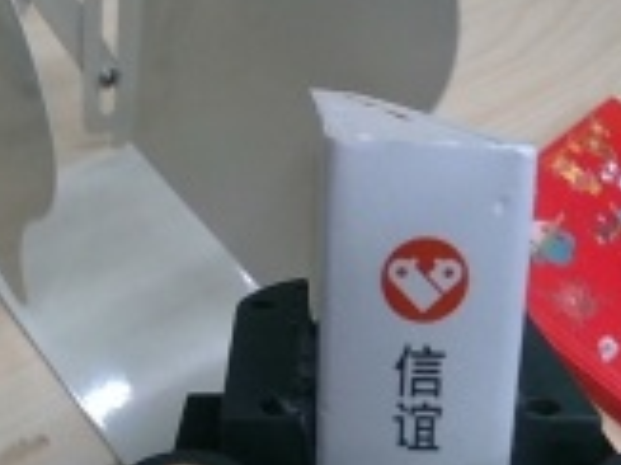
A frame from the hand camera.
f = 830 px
A string stretched from the point at 222,371 to the point at 169,322 would measure 2.9 cm.
Looking through the camera, the point at 222,371 is about 29.6 cm away.
The rack at 257,66 has a depth from the camera of 27.6 cm.
